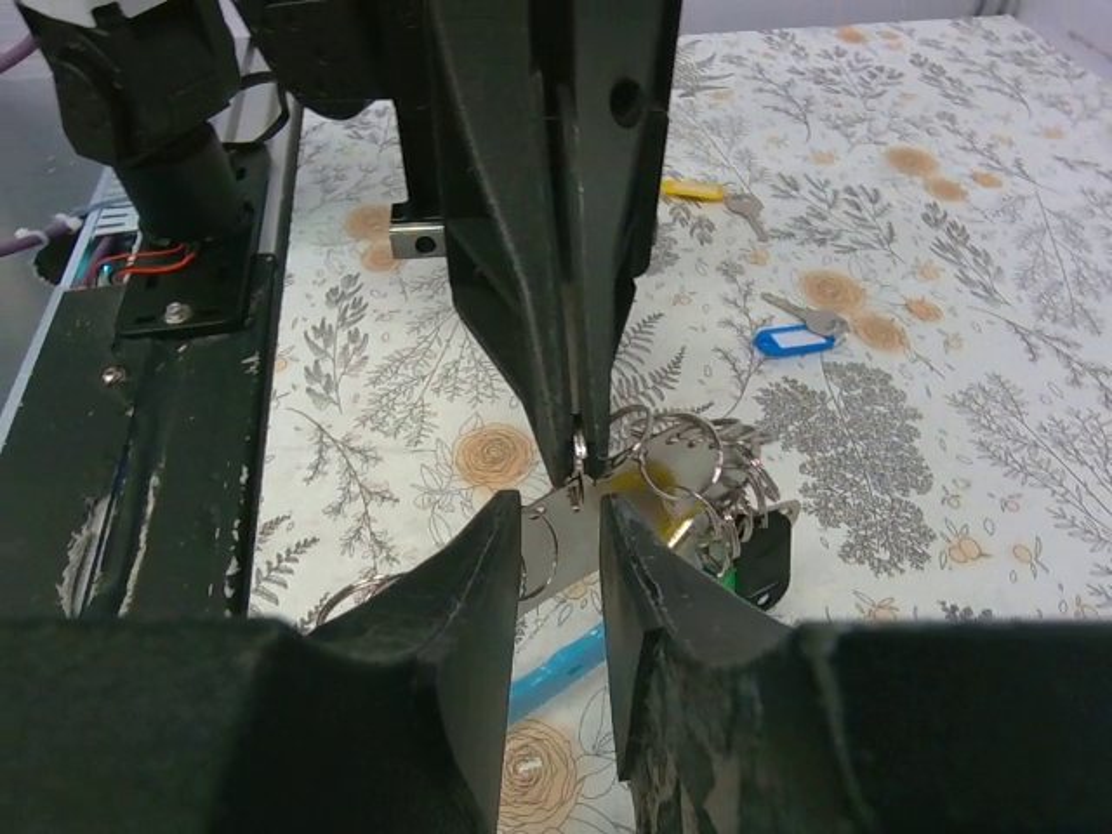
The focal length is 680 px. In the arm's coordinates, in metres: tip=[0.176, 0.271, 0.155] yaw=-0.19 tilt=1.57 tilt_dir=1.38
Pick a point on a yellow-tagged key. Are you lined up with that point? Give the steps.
Yellow-tagged key: at (688, 190)
Where the gripper would land if lowered straight down: (558, 718)
Error right in the picture ≈ 0.087 m
Error up in the picture ≈ 0.351 m
Picture right, in the arm's axes = (cos(yaw), sin(yaw)) = (cos(-0.19), sin(-0.19)) = (0.982, -0.189)
Picture up, in the arm's axes = (-sin(yaw), cos(yaw)) = (0.189, 0.982)
Move = error right × picture right + error up × picture up = 0.087 × (0.982, -0.189) + 0.351 × (0.189, 0.982) = (0.152, 0.328) m
Goal = tip + move = (0.176, 0.271) + (0.152, 0.328) = (0.328, 0.599) m
Length of the move = √(0.152² + 0.328²) = 0.362 m
Lined up (within 0.02 m)? 0.362 ≥ 0.02, so no
